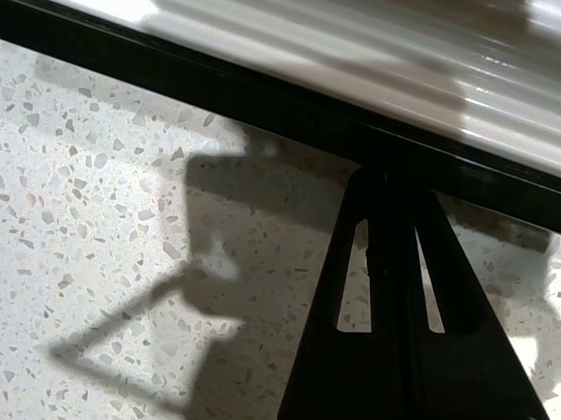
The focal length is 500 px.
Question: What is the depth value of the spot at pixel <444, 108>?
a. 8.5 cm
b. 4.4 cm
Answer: a.

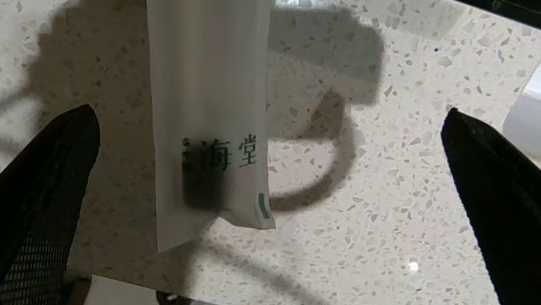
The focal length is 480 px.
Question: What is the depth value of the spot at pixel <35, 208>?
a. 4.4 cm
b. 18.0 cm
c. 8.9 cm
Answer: c.

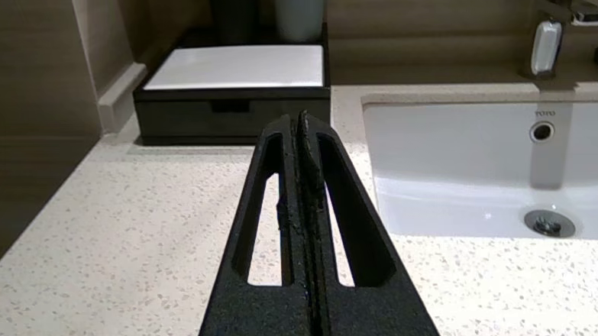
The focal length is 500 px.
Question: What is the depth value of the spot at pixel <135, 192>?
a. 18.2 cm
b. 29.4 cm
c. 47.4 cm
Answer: c.

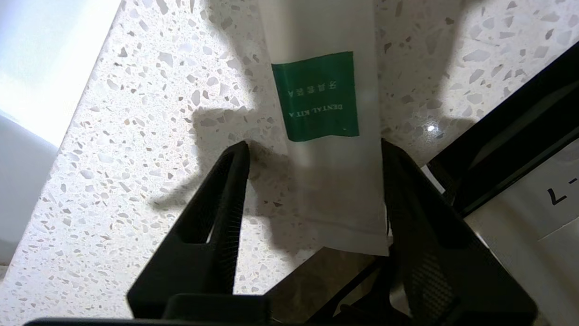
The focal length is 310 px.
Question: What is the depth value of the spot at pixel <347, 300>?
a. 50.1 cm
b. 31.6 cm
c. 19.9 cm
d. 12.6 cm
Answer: b.

